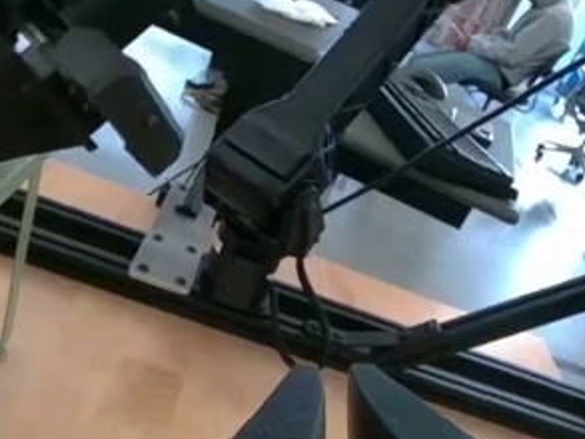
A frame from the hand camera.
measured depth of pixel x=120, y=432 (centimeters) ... 39
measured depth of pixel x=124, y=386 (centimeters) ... 42
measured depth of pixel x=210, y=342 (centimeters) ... 50
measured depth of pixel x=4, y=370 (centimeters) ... 40
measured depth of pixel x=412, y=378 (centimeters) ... 53
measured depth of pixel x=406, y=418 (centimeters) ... 8
